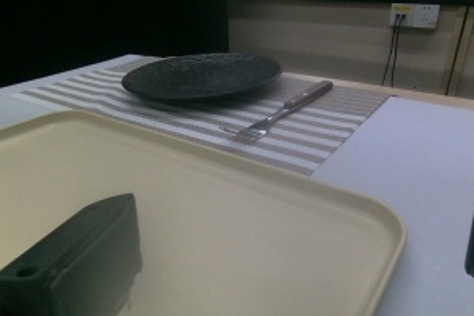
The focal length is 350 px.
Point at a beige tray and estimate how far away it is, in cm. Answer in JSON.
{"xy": [271, 249], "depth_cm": 20.3}
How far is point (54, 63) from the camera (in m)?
0.86
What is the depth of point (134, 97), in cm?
45.1
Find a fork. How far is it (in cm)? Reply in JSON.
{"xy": [255, 131], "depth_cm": 34.8}
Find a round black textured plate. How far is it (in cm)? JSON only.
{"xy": [205, 76], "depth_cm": 49.6}
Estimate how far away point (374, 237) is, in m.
0.20
